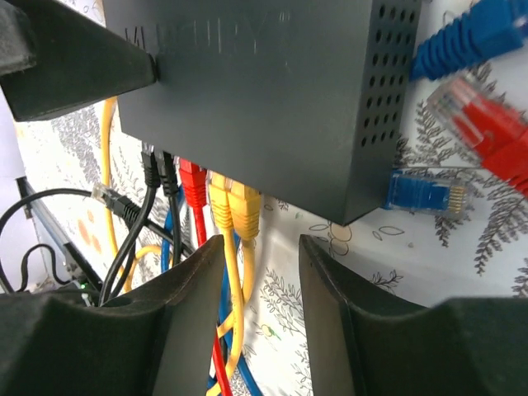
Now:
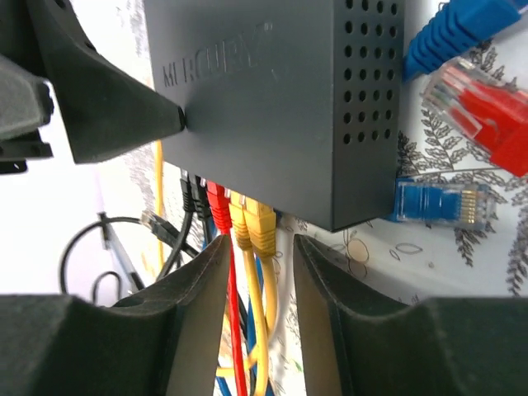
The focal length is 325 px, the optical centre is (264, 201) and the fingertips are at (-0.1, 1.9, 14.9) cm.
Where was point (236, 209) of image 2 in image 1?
[218, 190]
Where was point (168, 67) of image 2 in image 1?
[133, 30]
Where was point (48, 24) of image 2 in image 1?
out of view
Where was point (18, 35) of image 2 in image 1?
out of view
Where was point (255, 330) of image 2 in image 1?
[232, 302]
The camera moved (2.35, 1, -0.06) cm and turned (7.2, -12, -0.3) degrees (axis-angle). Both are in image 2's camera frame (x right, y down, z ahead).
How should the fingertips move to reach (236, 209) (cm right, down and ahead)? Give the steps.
Match in image 1: (218, 190)
Lens distortion: small
Corrected for the turn = (218, 190) rotated by (-7.2, 12, 0.3) degrees = (286, 231)
Parallax in x = 286 - 236 = 50 px
Pixels from centre = 286 - 264 = 22 px
Depth = (focal length * move right - pixels from centre * move ahead) / parallax = (325 * 2.35 - 22 * (-0.06)) / 50 = (763.75 - (-1.32)) / 50 = 765.07 / 50 = 15.3 cm
Right of the camera = (x - centre x) * depth / focal length = (236 - 264) * 15.3 / 325 = -1.3 cm
Down from the camera = (y - centre y) * depth / focal length = (209 - 201) * 15.3 / 325 = 0.4 cm
From the fingertips = (right, down, depth) - fingertips = (-1.3, 0.4, 15.3) - (-0.1, 1.9, 14.9) = (-1.2, -1.5, 0.4) cm
Between the fingers? maybe
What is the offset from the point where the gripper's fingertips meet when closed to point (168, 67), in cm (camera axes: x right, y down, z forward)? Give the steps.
Match in image 1: (133, 30)
Lens distortion: small
Corrected for the turn = (133, 30) rotated by (-7.2, 12, 0.3) degrees = (212, 87)
Parallax in x = 212 - 168 = 44 px
Pixels from centre = 212 - 264 = -52 px
Depth = (focal length * move right - pixels from centre * move ahead) / parallax = (325 * 2.35 - (-52) * (-0.06)) / 44 = (763.75 - 3.12) / 44 = 760.63 / 44 = 17.3 cm
Right of the camera = (x - centre x) * depth / focal length = (168 - 264) * 17.3 / 325 = -5.1 cm
Down from the camera = (y - centre y) * depth / focal length = (67 - 201) * 17.3 / 325 = -7.1 cm
From the fingertips = (right, down, depth) - fingertips = (-5.1, -7.1, 17.3) - (-0.1, 1.9, 14.9) = (-5.0, -9.0, 2.4) cm
Between the fingers? no
